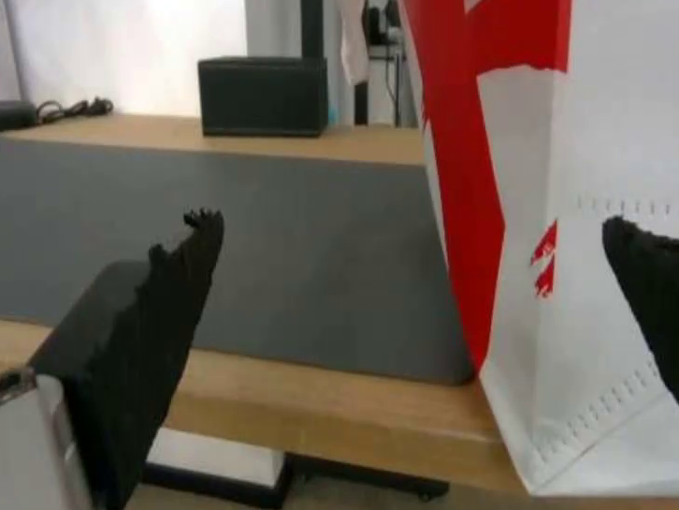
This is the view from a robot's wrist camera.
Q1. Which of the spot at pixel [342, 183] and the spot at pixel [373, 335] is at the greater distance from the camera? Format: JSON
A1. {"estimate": "spot at pixel [342, 183]"}

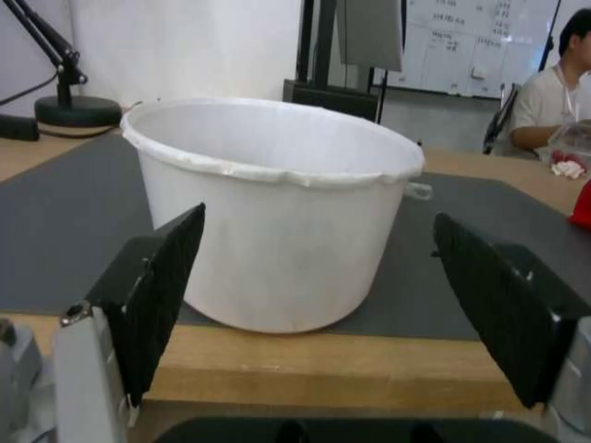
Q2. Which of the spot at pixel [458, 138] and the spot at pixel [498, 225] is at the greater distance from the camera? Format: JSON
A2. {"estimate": "spot at pixel [458, 138]"}

